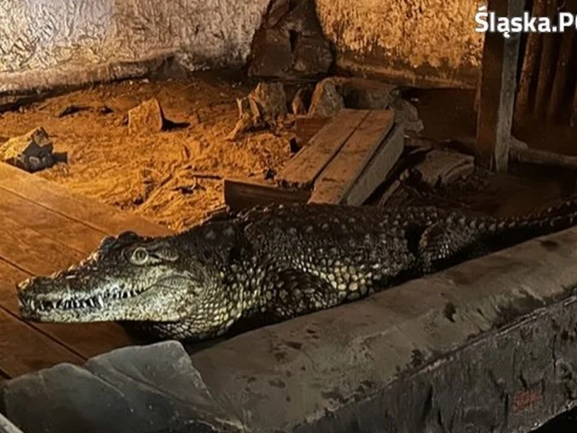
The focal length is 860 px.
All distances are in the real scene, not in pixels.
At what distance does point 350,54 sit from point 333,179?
431cm

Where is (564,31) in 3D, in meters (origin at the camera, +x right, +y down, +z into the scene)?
(2.04, -1.37, 6.31)

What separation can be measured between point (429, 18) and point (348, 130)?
291cm

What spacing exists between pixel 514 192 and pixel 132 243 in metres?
3.09

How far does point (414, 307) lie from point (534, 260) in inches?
24.4

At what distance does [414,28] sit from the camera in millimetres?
8288

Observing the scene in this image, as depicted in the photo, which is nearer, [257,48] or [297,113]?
[297,113]

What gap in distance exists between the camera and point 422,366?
253 centimetres

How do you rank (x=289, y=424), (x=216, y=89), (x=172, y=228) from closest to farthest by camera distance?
(x=289, y=424)
(x=172, y=228)
(x=216, y=89)

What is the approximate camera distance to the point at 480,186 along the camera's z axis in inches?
219

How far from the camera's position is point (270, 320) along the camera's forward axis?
3383 mm

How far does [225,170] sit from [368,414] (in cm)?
372

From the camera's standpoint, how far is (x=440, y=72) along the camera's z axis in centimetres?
813

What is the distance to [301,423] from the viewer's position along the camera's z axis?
226cm

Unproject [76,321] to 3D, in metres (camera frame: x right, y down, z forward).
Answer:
(-0.71, 0.35, 2.93)

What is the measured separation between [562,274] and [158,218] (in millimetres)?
2795

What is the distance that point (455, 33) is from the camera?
794 centimetres

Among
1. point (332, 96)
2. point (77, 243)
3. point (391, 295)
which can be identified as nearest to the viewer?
point (391, 295)

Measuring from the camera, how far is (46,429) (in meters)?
1.93

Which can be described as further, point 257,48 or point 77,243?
point 257,48

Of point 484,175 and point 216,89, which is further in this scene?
point 216,89

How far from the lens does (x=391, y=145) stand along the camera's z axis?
562 cm

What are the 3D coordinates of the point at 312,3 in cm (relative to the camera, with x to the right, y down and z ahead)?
(26, -228, 927)
